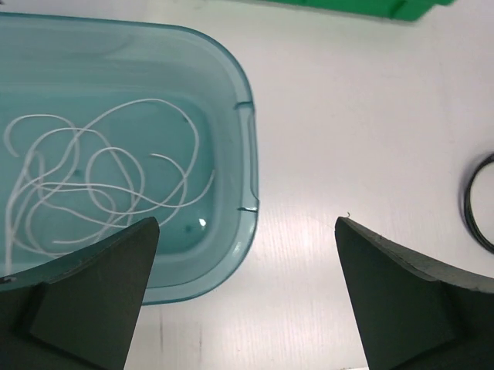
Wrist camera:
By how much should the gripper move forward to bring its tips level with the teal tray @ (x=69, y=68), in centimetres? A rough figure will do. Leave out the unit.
23
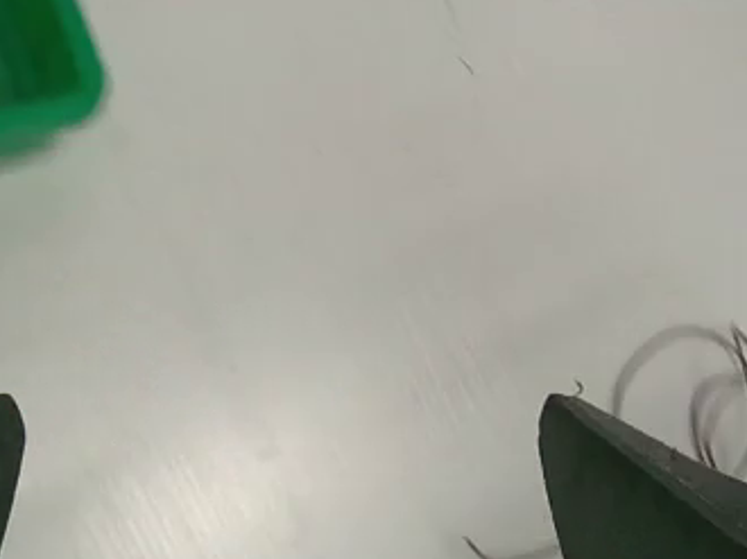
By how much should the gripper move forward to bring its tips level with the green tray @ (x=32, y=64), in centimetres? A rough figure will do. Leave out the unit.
26
